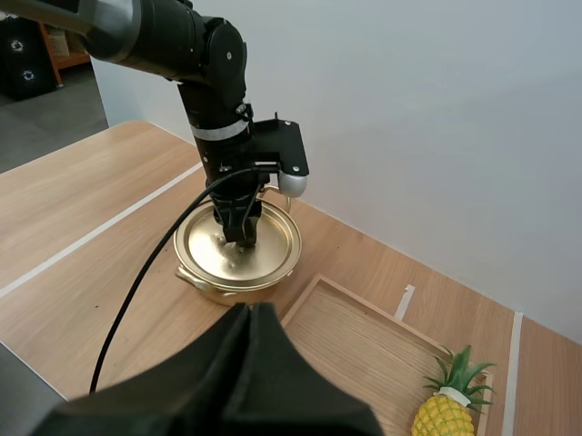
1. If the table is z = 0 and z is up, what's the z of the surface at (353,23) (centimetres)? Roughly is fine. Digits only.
31
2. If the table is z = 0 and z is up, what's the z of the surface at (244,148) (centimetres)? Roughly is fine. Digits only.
23
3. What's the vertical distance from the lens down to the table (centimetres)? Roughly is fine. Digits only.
42
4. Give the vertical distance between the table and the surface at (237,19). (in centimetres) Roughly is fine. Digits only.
27
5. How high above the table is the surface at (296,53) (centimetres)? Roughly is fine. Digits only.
25
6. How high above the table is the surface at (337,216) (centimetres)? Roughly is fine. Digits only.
0
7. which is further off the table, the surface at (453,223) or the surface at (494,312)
surface at (453,223)
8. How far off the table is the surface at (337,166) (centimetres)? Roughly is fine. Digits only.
10
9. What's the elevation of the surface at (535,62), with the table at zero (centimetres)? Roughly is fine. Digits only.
33
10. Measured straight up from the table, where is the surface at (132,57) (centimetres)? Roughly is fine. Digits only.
32
